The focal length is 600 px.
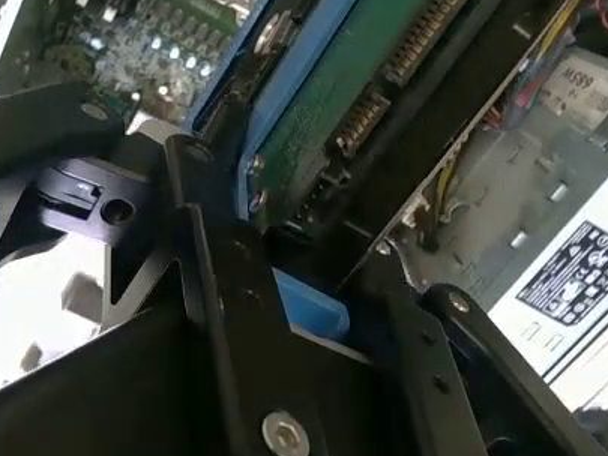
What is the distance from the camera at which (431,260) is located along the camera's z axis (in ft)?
1.556

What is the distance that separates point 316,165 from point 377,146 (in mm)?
12

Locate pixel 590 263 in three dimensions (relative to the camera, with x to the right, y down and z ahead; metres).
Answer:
(0.174, 0.021, 0.380)

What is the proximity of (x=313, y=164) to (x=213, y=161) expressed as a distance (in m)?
0.020

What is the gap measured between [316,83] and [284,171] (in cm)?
2.0

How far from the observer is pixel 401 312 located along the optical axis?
10.5 cm

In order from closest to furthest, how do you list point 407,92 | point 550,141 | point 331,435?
point 331,435, point 407,92, point 550,141

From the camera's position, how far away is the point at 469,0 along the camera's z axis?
3.98 inches

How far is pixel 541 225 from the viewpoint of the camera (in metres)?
0.387

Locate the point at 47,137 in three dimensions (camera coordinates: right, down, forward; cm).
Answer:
(-4.2, -1.5, 9.3)

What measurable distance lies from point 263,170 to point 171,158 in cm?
2.4

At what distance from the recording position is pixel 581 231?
36.9cm

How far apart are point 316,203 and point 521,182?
339mm

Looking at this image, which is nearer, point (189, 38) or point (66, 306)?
point (189, 38)

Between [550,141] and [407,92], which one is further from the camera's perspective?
[550,141]

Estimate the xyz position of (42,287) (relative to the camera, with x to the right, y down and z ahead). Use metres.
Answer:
(-0.251, 0.057, 0.559)

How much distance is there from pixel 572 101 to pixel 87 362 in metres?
0.410

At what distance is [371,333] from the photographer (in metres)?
0.106

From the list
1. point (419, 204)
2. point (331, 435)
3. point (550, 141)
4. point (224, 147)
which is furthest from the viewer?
point (419, 204)

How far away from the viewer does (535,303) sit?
39.2 centimetres

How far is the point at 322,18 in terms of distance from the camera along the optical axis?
13.2cm

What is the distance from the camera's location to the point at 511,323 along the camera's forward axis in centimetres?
39.7

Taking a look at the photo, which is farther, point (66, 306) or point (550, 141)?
point (66, 306)
